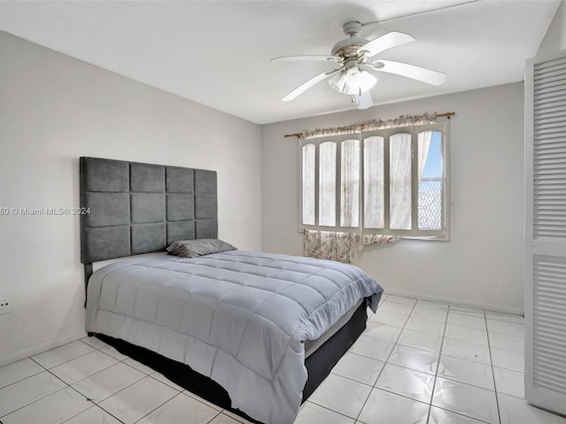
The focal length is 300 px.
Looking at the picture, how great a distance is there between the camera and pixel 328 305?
6.67ft

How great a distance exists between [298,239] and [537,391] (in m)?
3.21

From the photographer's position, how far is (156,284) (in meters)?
2.24

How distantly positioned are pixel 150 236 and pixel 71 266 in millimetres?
749

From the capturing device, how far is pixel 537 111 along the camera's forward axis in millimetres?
1780

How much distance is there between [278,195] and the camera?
487 cm

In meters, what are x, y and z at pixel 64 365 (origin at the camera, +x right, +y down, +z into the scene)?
(-1.66, 1.17, 2.27)

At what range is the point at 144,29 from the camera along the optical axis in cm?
220

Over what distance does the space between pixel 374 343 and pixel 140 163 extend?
2871mm

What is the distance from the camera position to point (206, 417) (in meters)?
1.73

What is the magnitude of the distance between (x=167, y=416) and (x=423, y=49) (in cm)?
324

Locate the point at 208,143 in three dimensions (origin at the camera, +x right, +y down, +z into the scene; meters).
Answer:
(-1.00, -0.92, 4.05)

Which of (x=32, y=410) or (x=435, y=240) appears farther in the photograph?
(x=435, y=240)

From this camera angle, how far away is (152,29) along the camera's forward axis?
2.20 meters

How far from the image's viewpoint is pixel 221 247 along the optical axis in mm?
3574

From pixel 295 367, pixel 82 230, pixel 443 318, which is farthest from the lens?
pixel 443 318

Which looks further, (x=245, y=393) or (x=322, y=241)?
(x=322, y=241)

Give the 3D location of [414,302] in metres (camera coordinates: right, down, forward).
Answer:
(1.62, 1.11, 3.70)

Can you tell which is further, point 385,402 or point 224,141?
point 224,141

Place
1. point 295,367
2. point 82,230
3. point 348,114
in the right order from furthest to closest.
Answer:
point 348,114
point 82,230
point 295,367

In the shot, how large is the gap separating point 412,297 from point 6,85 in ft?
14.9

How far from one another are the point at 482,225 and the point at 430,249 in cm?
61

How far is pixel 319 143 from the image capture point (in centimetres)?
443
